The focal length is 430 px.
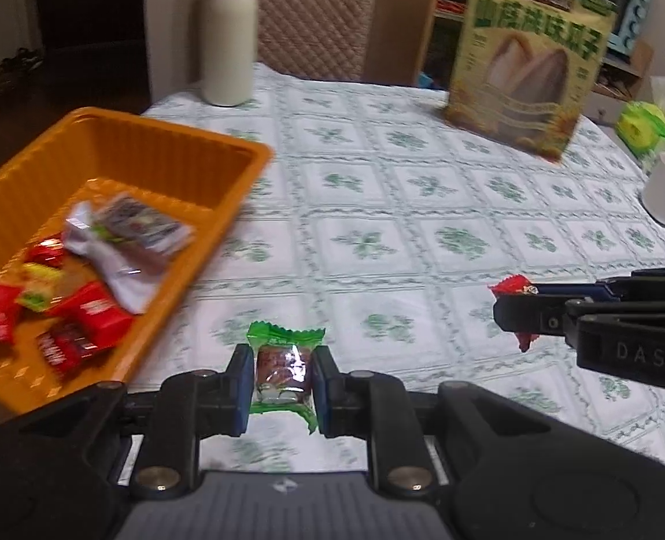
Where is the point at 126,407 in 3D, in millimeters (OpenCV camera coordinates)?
(-46, 32, 87)

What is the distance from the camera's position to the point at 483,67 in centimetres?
48.0

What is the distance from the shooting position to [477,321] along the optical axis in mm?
336

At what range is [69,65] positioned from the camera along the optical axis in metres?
2.14

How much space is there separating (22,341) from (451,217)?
0.40 metres

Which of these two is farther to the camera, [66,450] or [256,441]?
[256,441]

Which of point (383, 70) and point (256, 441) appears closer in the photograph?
point (256, 441)

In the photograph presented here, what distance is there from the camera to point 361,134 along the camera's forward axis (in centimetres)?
50.0

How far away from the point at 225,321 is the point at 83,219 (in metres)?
0.14

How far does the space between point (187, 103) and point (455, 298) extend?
15.68 inches

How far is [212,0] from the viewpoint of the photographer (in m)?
0.41

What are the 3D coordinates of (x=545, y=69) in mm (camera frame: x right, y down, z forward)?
(276, -245, 455)

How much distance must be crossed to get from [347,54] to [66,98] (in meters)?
1.70

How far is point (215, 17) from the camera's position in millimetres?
418

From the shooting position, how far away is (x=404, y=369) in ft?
0.98

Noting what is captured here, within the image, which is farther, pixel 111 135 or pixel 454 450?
pixel 111 135

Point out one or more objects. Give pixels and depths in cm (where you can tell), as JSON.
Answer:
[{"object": "red candy", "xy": [511, 284]}, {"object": "orange basket", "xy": [157, 139], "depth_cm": 34.7}, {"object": "white thermos", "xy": [228, 37], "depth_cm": 44.0}, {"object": "large sunflower-seed bag", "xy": [527, 63], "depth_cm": 45.6}, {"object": "green-wrapped candy", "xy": [283, 374], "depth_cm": 13.8}]

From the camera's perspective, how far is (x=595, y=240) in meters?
0.44
